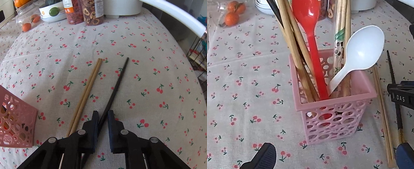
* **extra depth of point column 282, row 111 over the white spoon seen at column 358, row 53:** 94 millimeters.
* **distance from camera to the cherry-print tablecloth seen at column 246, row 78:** 304 millimeters.
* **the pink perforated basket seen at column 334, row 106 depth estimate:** 157 millimeters.
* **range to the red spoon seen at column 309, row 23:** 163 millimeters.
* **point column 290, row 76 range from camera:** 307 millimeters.
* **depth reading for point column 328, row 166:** 203 millimeters.
